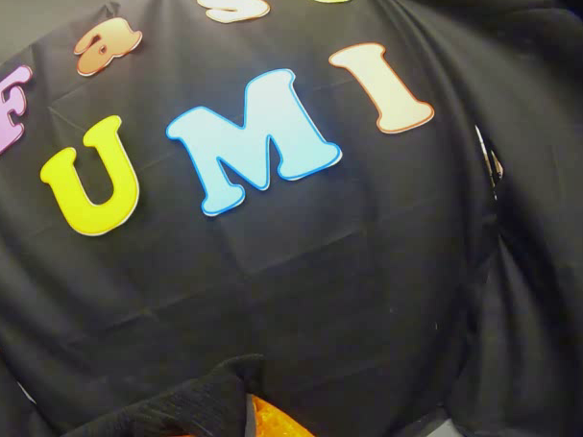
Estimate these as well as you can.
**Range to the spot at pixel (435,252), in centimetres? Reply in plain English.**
The distance from the camera to the spot at pixel (435,252) is 61.7 cm.

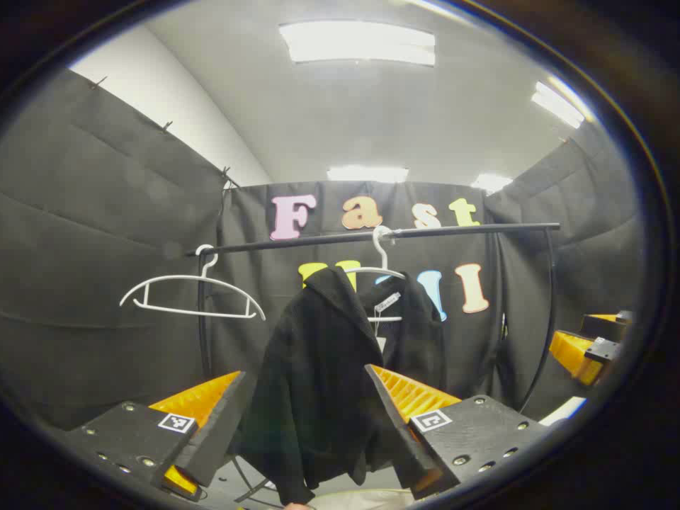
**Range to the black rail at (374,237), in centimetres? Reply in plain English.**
The distance from the camera to the black rail at (374,237) is 47.7 cm.

